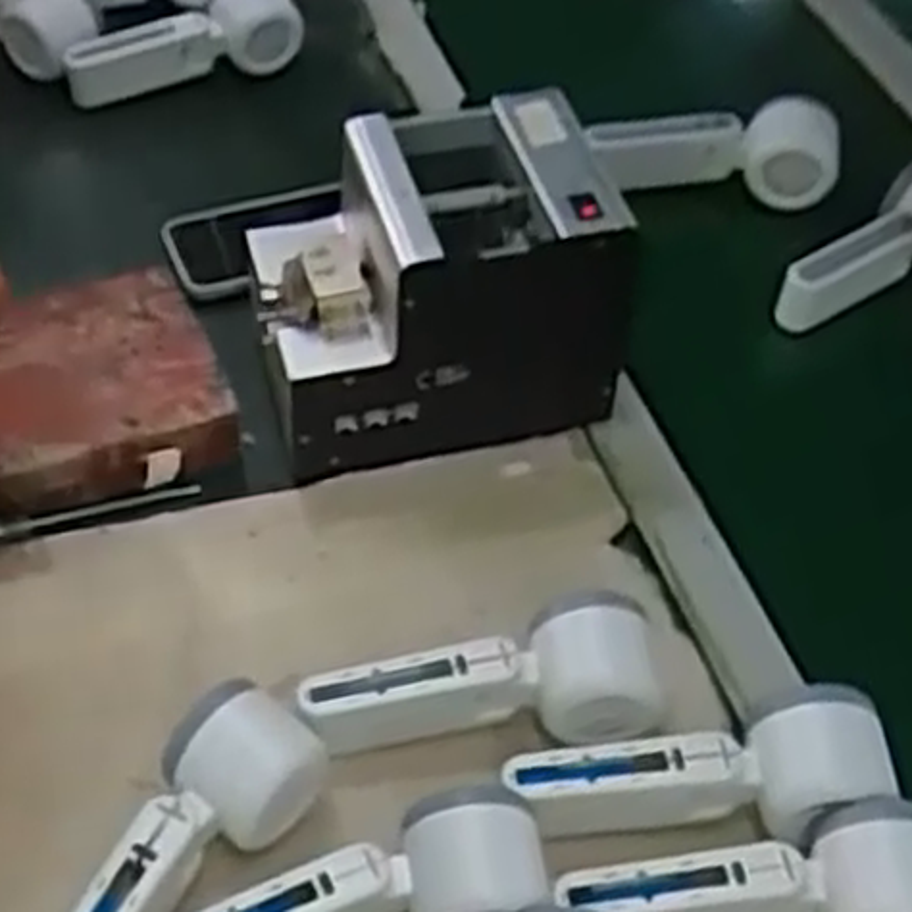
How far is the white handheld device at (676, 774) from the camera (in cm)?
63.8
